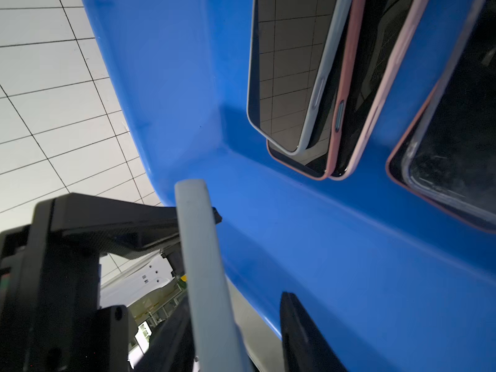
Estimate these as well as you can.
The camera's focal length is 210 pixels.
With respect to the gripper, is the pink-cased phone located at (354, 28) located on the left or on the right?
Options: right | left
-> right
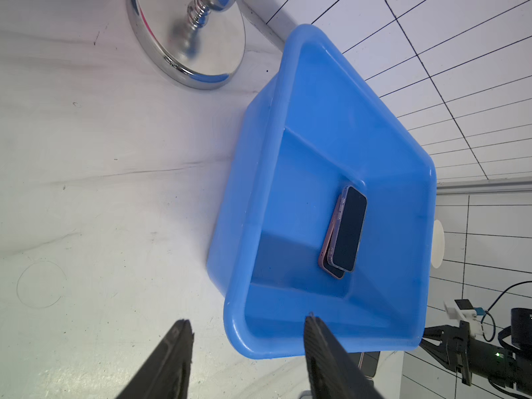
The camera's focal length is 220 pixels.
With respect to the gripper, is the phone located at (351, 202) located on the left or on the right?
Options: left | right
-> right
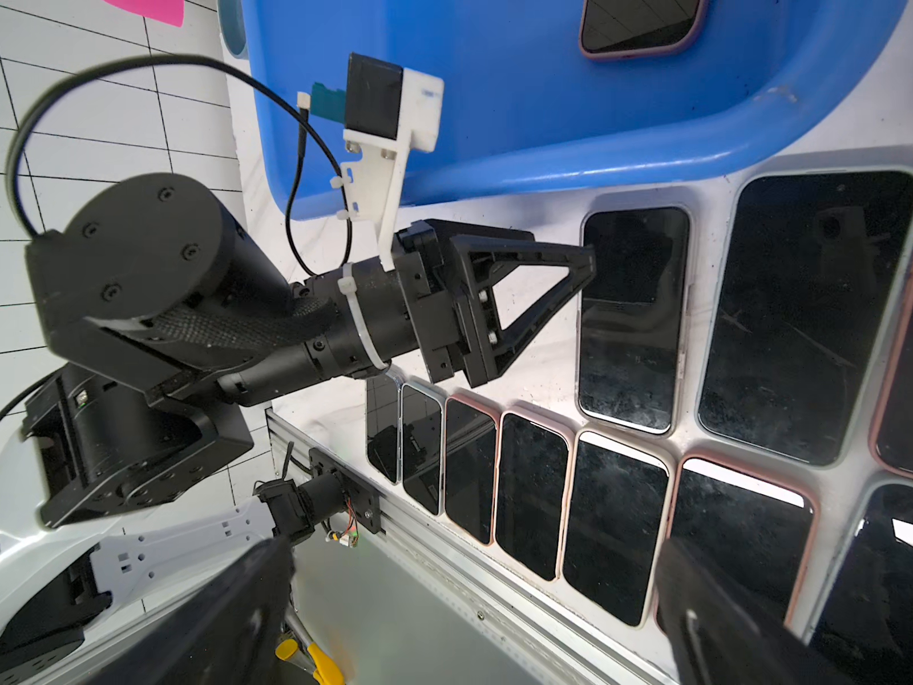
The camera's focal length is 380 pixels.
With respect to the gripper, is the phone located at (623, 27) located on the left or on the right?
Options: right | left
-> right
